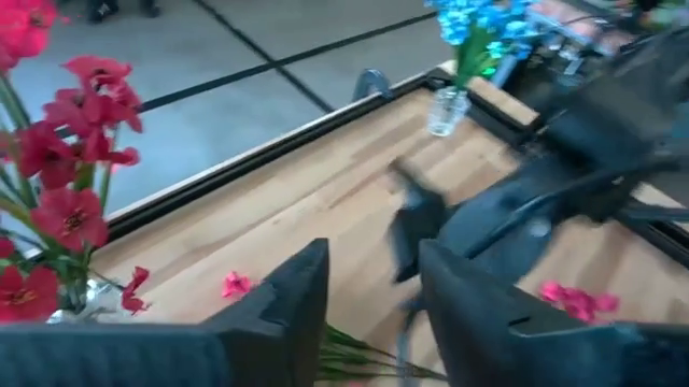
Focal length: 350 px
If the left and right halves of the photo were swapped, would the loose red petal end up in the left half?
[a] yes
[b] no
[b] no
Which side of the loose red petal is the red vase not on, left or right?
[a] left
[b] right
[b] right
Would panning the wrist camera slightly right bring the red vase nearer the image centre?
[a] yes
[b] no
[b] no
